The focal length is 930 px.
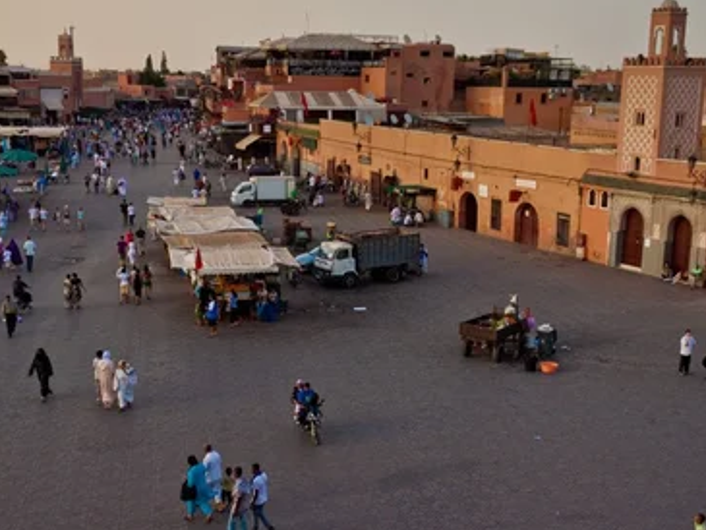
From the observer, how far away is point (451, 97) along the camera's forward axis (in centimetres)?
6895

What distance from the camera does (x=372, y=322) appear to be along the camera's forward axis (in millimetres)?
22792

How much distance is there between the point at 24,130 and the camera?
5857 cm

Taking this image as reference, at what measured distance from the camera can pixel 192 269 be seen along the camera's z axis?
22826mm

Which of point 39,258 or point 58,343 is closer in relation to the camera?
point 58,343

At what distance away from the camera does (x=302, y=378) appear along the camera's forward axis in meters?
18.1

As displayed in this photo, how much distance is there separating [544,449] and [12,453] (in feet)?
26.7

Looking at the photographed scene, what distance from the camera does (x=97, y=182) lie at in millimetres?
49081

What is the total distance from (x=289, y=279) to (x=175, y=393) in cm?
1068

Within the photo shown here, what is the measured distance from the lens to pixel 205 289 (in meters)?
22.3

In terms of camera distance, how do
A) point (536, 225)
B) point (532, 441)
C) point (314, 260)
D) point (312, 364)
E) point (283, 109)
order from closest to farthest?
1. point (532, 441)
2. point (312, 364)
3. point (314, 260)
4. point (536, 225)
5. point (283, 109)

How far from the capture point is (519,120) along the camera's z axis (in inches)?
2572

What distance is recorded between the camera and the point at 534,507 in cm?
1239

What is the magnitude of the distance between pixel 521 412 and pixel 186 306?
11022 millimetres

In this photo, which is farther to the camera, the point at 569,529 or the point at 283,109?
the point at 283,109

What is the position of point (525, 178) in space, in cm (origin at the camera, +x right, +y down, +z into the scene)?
(631, -315, 3404)

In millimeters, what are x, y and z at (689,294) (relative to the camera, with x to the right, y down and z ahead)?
(9319, 829, 25590)

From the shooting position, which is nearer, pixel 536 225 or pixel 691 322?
pixel 691 322

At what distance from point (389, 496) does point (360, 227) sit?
1011 inches

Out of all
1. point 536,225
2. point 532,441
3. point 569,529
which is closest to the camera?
point 569,529

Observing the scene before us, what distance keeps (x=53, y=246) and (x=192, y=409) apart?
18.4 m

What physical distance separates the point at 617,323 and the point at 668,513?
34.4 feet

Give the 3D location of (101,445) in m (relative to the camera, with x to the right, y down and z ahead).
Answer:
(-3.91, 2.81, 14.56)
